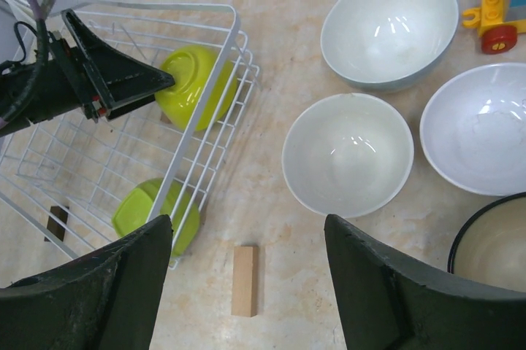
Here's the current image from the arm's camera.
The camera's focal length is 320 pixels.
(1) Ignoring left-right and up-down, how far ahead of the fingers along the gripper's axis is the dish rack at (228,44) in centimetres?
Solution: 21.5 cm
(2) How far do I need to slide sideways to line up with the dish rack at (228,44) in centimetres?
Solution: 2.3 cm left
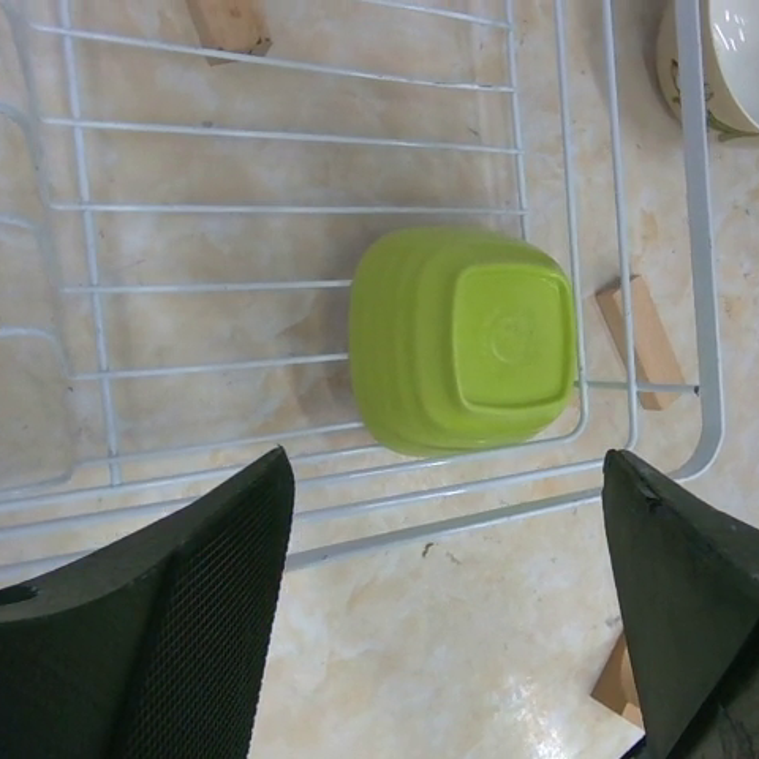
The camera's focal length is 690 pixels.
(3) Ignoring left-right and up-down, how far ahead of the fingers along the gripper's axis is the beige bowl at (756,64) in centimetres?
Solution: 33.9 cm
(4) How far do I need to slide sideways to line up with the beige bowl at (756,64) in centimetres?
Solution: 19.0 cm right
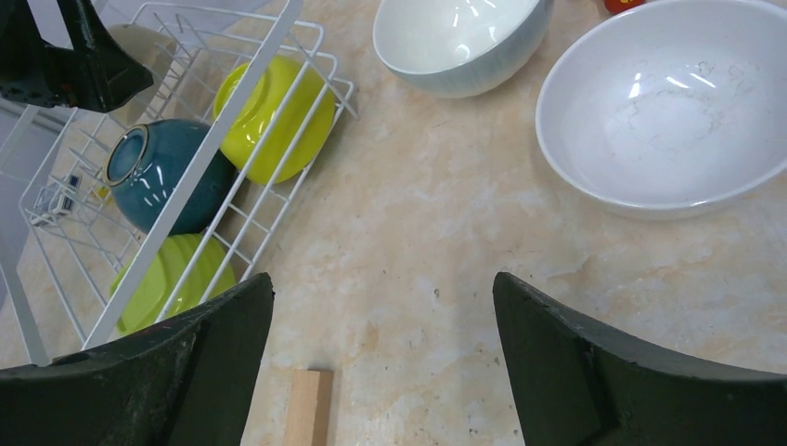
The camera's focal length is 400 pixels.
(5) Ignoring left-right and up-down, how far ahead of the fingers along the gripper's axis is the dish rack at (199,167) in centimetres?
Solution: 10.7 cm
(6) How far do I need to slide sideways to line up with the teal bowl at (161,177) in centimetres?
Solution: 18.9 cm left
